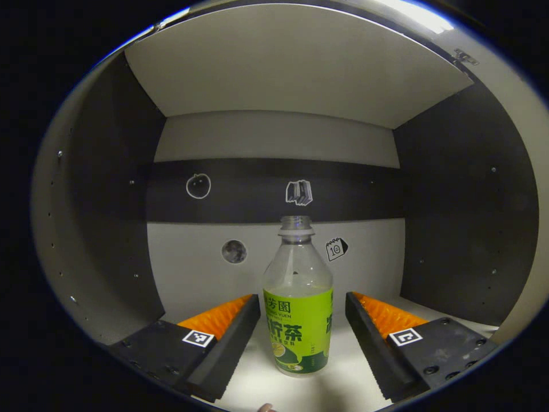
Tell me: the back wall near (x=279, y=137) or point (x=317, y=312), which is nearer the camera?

point (x=317, y=312)

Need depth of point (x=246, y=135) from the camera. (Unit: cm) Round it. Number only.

30

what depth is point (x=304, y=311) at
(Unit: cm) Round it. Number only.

12

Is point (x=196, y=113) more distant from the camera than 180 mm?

Yes

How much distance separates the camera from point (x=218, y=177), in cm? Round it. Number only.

29

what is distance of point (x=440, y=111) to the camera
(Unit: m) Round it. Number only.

0.17

